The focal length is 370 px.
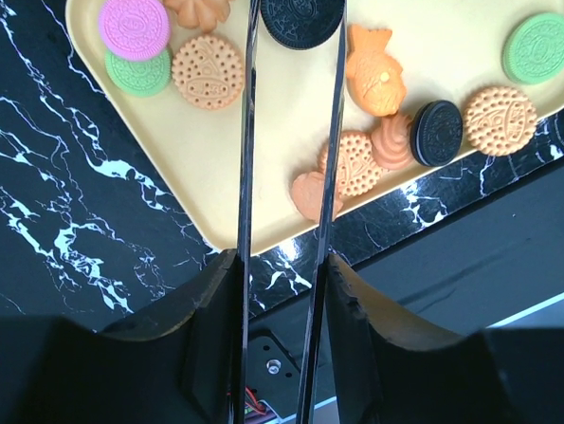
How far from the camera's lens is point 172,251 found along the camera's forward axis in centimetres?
31.6

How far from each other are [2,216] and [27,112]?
93 mm

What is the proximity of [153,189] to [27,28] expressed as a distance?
5.28 inches

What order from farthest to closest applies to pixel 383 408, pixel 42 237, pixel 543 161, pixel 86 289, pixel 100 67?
pixel 86 289, pixel 42 237, pixel 543 161, pixel 100 67, pixel 383 408

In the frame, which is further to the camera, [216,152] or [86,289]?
[86,289]

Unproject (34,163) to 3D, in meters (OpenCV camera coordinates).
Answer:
(-0.191, -0.037, 0.285)

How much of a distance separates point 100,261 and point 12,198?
0.273 ft

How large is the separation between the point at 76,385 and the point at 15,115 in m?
0.30

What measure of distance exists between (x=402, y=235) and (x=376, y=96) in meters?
0.12

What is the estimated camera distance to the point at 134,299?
0.33 metres

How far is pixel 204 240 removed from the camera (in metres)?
0.31

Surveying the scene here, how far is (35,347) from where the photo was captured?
3.3cm

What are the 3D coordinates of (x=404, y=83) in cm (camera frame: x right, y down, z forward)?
(8.7, -9.2, 26.1)

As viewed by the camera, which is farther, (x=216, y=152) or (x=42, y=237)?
(x=42, y=237)

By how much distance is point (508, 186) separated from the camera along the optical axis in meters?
0.30

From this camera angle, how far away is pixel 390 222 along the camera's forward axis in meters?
0.31

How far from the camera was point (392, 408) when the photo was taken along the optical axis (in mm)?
59

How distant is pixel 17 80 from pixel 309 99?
0.21 meters

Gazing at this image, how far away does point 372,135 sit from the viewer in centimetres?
26.3

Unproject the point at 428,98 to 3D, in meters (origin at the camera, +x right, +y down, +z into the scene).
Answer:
(0.107, -0.083, 0.266)

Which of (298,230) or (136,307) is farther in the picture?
(136,307)

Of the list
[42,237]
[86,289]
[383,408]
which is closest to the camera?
[383,408]

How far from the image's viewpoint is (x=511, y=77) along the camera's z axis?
25.6 centimetres
